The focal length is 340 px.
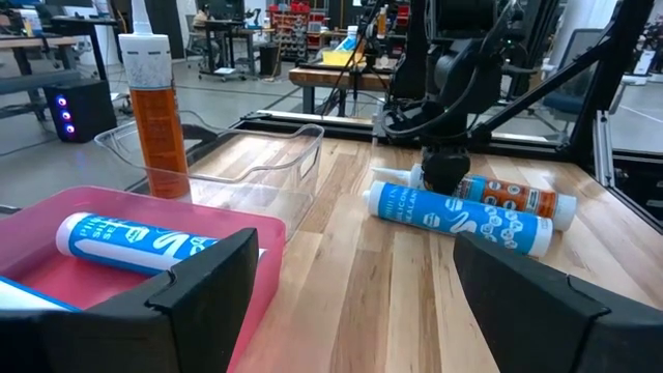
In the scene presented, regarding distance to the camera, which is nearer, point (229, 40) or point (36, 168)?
point (36, 168)

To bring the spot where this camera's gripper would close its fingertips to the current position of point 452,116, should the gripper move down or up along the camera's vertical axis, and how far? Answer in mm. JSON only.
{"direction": "up", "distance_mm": 105}

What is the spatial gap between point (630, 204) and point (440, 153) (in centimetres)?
37.0

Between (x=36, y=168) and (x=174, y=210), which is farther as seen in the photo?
(x=36, y=168)

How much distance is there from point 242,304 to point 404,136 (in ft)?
1.296

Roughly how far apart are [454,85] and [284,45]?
451.5 centimetres

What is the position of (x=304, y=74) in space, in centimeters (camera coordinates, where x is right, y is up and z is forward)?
(-13.6, 52.6, 152.9)

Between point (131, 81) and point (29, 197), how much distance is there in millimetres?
2345

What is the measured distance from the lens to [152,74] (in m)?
0.370

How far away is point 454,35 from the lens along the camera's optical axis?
393mm

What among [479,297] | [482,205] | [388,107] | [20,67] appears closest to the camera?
[479,297]

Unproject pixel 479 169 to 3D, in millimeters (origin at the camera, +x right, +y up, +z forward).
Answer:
(282, 39, 650)

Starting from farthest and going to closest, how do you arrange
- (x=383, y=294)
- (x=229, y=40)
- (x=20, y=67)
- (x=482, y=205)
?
(x=229, y=40) > (x=20, y=67) > (x=482, y=205) > (x=383, y=294)

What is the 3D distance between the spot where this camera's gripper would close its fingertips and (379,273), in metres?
0.274

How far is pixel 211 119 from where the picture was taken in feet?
9.613

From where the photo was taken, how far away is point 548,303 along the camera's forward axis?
0.068 metres

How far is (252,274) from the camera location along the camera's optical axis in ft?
0.326

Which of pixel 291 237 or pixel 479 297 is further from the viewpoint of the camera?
pixel 291 237

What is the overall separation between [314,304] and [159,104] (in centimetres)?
28.5

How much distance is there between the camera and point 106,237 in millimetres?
333

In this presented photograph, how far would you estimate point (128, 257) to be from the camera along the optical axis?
1.068 feet

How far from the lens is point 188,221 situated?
360 millimetres

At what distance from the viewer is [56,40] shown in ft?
9.044

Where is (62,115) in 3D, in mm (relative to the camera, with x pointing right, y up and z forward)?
(-2196, 598, 2686)

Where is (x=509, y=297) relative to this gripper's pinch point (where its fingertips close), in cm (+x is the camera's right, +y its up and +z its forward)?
(3.2, -0.7, -2.9)

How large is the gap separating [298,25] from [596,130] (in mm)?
4267

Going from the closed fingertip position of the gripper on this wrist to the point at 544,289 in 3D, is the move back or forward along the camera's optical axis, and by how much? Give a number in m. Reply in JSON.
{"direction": "back", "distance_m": 0.041}
